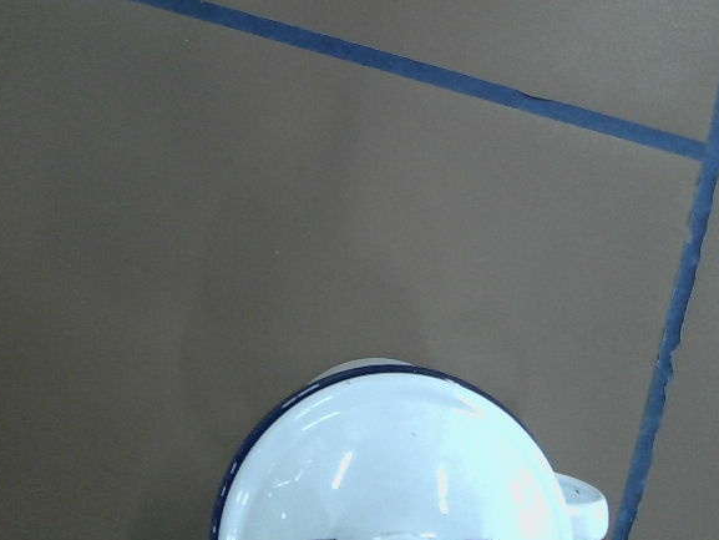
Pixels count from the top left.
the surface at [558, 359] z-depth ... 11.1 inches
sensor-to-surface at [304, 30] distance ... 11.4 inches
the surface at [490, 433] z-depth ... 7.3 inches
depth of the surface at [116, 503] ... 10.7 inches
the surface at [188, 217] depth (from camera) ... 11.1 inches
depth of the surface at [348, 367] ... 10.7 inches
